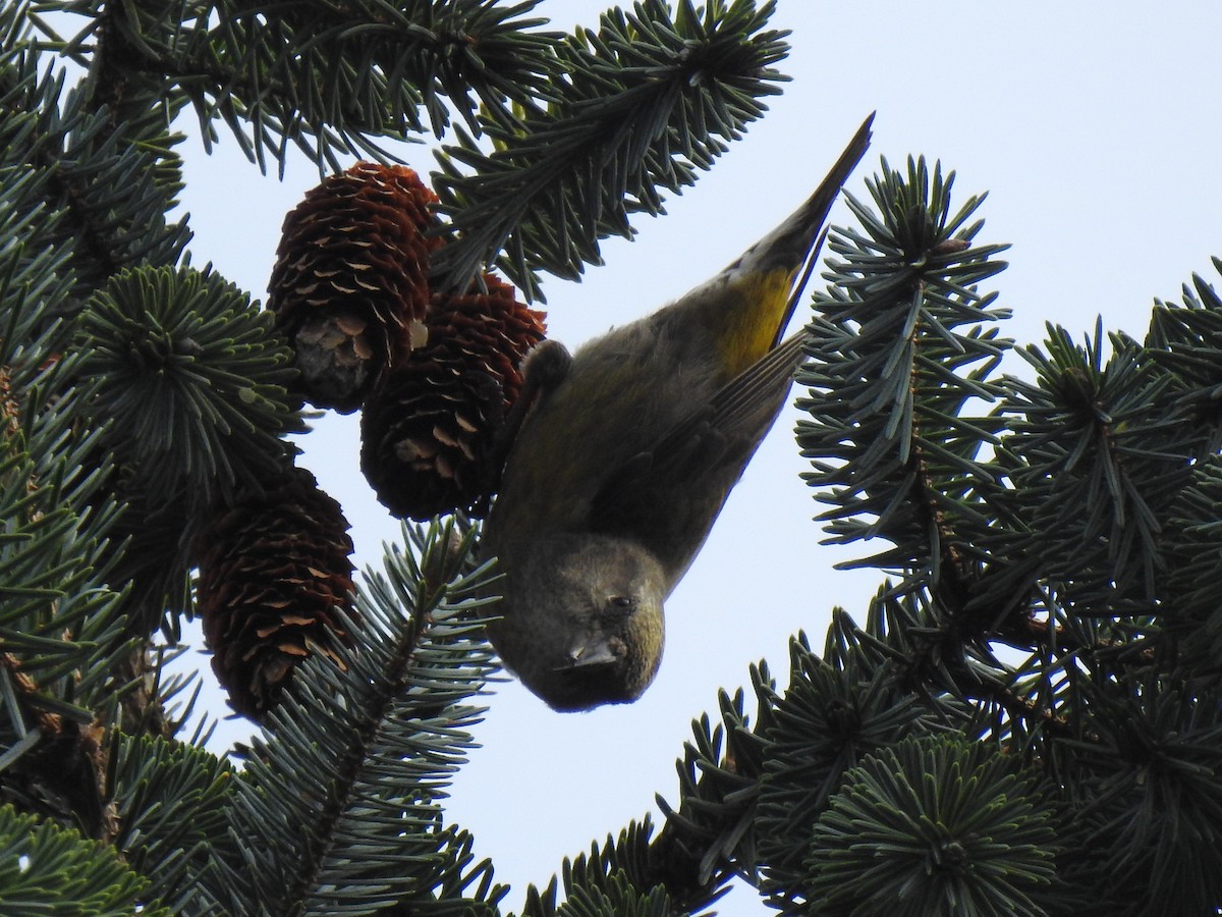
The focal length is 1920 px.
Find the true width of the pine cone @ (273, 588). Answer in centimeters. Return JSON.
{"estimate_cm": 3.2}

Width across the brown pine cone @ (353, 277), please. Answer in centimeters. Return JSON.
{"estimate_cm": 3.3}

What is the longest measurement of the pine cone @ (273, 588) (centimeters)? Return JSON.
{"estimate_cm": 5.1}

Distance of the brown pine cone @ (353, 277) relative to the pine cone @ (273, 588) (centimeters)? Return JSON.
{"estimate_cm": 6.8}

